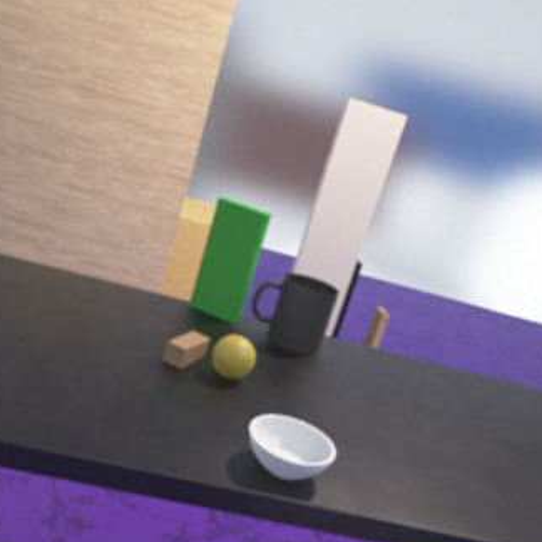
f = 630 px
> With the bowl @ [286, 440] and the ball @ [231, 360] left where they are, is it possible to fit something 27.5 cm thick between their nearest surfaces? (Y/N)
N.
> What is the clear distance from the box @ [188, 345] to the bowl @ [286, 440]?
17.4 cm.
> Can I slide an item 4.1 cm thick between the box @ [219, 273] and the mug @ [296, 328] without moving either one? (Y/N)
N.
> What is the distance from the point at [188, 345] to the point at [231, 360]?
6.4 cm.
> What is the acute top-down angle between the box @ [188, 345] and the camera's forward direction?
18°.
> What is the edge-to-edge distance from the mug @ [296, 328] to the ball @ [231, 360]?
15.7 cm.
